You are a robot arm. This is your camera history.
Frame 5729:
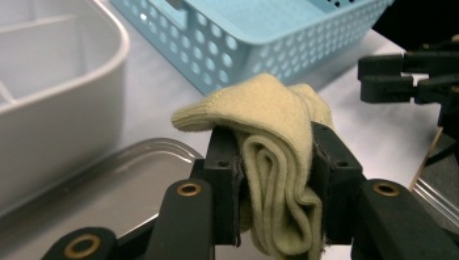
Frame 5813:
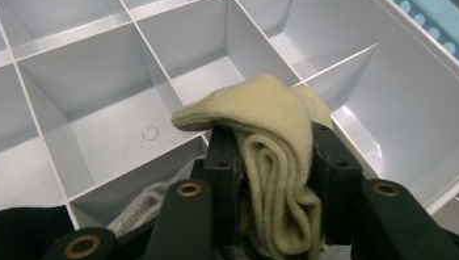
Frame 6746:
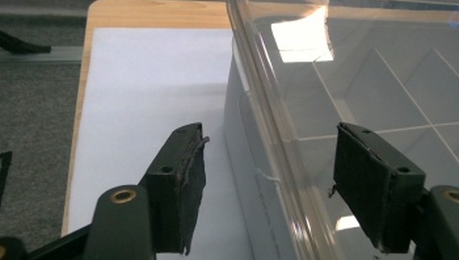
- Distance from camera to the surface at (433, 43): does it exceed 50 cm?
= nope
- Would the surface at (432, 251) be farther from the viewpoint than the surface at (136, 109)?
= nope
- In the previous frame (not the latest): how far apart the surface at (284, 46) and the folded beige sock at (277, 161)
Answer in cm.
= 17.5
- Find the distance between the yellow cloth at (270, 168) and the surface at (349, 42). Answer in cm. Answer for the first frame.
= 31.8
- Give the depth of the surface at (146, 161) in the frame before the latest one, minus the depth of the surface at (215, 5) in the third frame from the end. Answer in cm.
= -22.3
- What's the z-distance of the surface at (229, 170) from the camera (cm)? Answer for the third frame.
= 19.8
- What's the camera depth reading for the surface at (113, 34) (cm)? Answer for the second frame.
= 15.9
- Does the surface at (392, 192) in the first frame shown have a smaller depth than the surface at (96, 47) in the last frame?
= yep
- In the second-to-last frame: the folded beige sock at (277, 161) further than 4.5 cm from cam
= yep
